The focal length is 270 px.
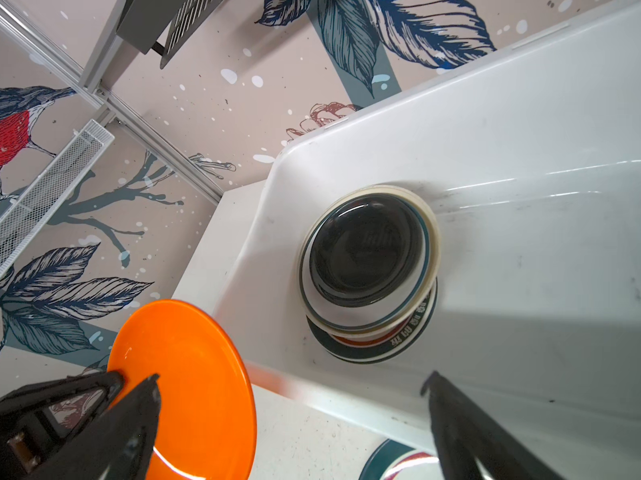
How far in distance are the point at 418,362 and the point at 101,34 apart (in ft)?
2.374

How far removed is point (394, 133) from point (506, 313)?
223mm

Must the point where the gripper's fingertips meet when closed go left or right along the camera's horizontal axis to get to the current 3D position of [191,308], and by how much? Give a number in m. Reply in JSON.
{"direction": "left", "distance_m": 0.085}

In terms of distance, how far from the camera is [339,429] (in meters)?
0.317

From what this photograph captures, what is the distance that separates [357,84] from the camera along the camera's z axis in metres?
0.472

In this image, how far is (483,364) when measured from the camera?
0.278 metres

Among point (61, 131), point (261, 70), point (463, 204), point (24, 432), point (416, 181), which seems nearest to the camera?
point (24, 432)

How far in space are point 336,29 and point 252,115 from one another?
9.98 inches

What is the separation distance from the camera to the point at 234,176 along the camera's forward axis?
789 mm

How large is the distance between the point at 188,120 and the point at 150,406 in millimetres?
716

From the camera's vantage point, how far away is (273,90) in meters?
0.525

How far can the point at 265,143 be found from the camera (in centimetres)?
64.6

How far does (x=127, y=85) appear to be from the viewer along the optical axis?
604 mm

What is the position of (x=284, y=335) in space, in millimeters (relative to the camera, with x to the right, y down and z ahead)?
(-53, 127, 379)

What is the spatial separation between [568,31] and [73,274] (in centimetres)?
88.8

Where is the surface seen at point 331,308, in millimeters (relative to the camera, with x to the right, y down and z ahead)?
(12, 81, 346)

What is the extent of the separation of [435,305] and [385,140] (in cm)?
20.2

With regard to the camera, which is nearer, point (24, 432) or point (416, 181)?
point (24, 432)

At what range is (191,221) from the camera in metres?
0.816

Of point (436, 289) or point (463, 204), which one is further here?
point (463, 204)

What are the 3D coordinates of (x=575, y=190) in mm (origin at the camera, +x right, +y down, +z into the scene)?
(268, -49, 311)

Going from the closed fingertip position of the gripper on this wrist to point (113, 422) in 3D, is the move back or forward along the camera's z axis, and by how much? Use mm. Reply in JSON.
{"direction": "back", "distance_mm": 28}

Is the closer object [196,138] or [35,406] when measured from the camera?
[35,406]

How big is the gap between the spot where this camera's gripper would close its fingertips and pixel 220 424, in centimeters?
13.0

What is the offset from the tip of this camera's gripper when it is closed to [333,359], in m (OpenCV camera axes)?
(0.026, 0.099, 0.269)

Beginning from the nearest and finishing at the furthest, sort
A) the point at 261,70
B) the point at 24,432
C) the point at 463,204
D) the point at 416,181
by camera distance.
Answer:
the point at 24,432, the point at 463,204, the point at 416,181, the point at 261,70

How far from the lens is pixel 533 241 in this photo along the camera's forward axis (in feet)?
1.013
